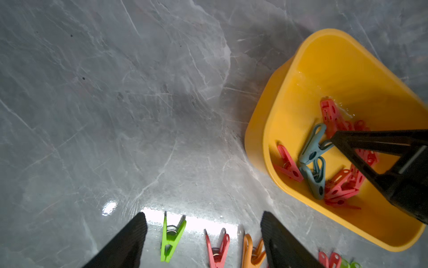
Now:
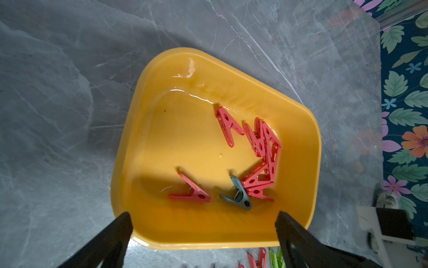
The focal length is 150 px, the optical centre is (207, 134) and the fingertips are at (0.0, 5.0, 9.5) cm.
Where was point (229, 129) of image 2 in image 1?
[333, 122]
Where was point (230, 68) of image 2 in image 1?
[369, 55]
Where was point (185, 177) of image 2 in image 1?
[285, 151]
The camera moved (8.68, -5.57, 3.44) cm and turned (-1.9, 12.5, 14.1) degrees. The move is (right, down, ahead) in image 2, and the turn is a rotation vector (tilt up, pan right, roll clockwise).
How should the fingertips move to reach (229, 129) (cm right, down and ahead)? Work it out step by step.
Same point in image 1: (333, 122)
Lens distortion: small
Without the rotation = (333, 122) rotated by (1.9, -12.5, -14.1) degrees = (280, 96)
Shift in x = 280 - 229 = 51 px
Pixels from centre = 280 - 207 = 73 px
Depth = (focal length × move right - pixels from centre × move ahead) / shift = (150 × 8.68 - 73 × 3.44) / 51 = (1302 - 251.12) / 51 = 1050.88 / 51 = 20.6 cm
Right of the camera = (x - centre x) × depth / focal length = (229 - 207) × 20.6 / 150 = 3.0 cm
Down from the camera = (y - centre y) × depth / focal length = (129 - 134) × 20.6 / 150 = -0.7 cm
Offset = (right, down, depth) - fingertips = (3.0, -0.7, 20.6) - (0.0, 5.0, 9.5) = (3.0, -5.7, 11.1) cm
If I closed now, would that point be between the fingertips? no
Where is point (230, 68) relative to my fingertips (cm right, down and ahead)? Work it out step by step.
Same point in image 1: (369, 55)
Lens distortion: small
Without the rotation = (369, 55) rotated by (1.9, -12.5, -14.1) degrees = (294, 34)
Shift in x = 294 - 230 = 64 px
Pixels from centre = 294 - 207 = 87 px
Depth = (focal length × move right - pixels from centre × move ahead) / shift = (150 × 8.68 - 87 × 3.44) / 64 = (1302 - 299.28) / 64 = 1002.72 / 64 = 15.7 cm
Right of the camera ≈ 2.4 cm
Down from the camera ≈ -6.5 cm
Offset = (right, down, depth) - fingertips = (2.4, -6.5, 15.7) - (0.0, 5.0, 9.5) = (2.4, -11.5, 6.2) cm
If I closed now, would that point be between the fingertips? no
